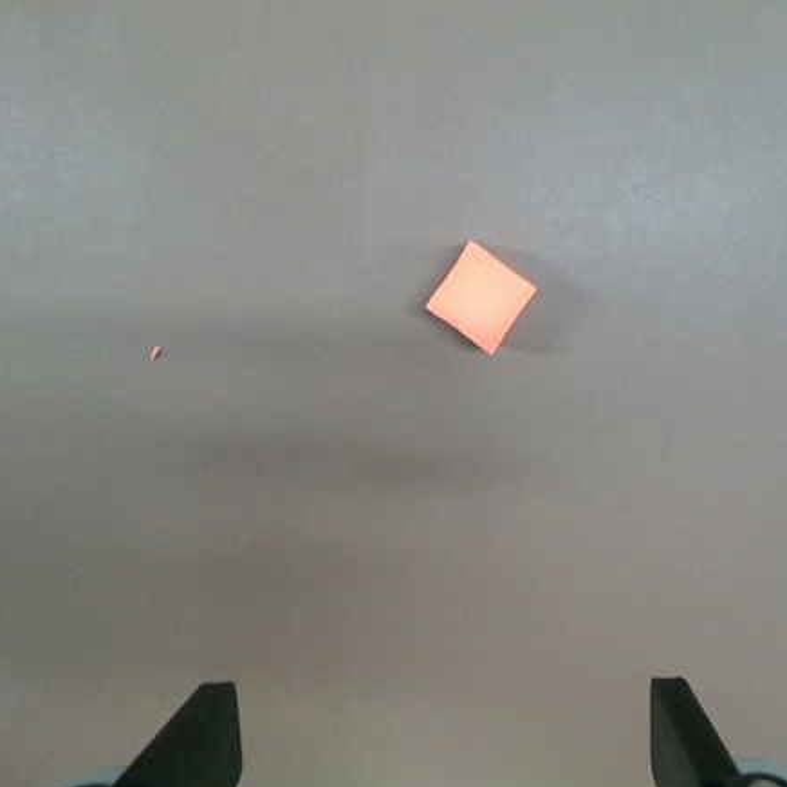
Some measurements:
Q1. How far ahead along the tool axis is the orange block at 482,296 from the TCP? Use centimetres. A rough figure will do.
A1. 38

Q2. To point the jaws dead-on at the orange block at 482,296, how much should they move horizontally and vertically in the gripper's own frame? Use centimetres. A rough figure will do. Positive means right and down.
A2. [1, -12]

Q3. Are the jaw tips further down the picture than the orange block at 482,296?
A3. yes

